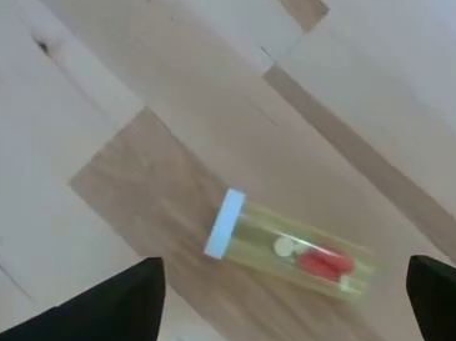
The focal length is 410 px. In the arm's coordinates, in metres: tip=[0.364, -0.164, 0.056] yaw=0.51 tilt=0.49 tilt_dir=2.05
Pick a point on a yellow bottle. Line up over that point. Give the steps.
Yellow bottle: pixel (264, 240)
Going straight down, the gripper lands at: (276, 270)
Offset right in the image ≈ -0.006 m
Offset up in the image ≈ 0.012 m
Image right, in the arm's axes = (cos(yaw), sin(yaw)) = (cos(0.51), sin(0.51)) = (0.873, 0.488)
Image up, in the arm's axes = (-sin(yaw), cos(yaw)) = (-0.488, 0.873)
Move = offset right * image right + offset up * image up = -0.006 * (0.873, 0.488) + 0.012 * (-0.488, 0.873) = (-0.011, 0.008) m
Target = tip + move = (0.364, -0.164) + (-0.011, 0.008) = (0.353, -0.156) m
Length of the move = sqrt((-0.011)^2 + 0.008^2) = 0.014 m
Lined up before the move (within 0.02 m)? 0.014 < 0.02, so yes
